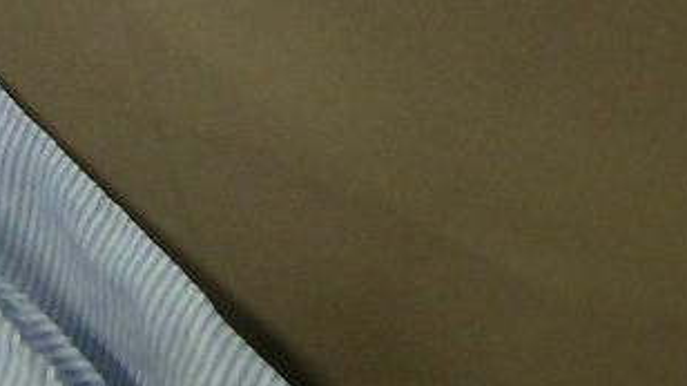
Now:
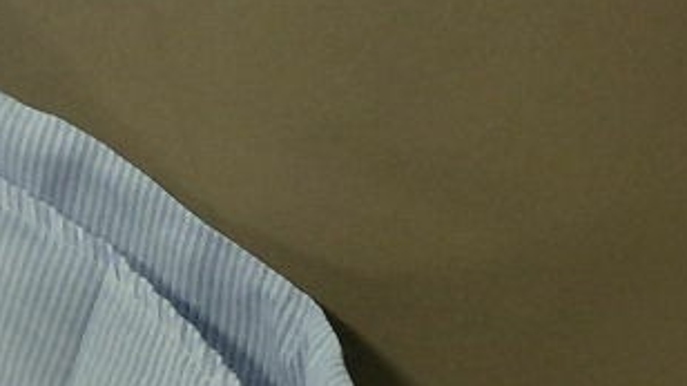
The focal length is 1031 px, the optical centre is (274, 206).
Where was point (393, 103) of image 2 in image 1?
[391, 75]
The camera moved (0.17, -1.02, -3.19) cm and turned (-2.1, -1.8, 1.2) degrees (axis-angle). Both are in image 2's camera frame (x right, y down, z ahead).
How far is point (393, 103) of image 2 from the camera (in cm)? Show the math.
In image 1: (391, 75)
Lens distortion: small
Corrected for the turn = (391, 75) rotated by (2.1, 1.8, -1.2) degrees = (421, 33)
Shift in y = 33 − 103 = -70 px
Pixels from centre = 33 − 206 = -173 px
Depth = (focal length × move down − pixels from centre × move ahead) / shift = (1031 × (-1.02) − (-173) × (-3.19)) / (-70) = (-1051.62 − 551.87) / (-70) = -1603.49 / (-70) = 22.9 cm
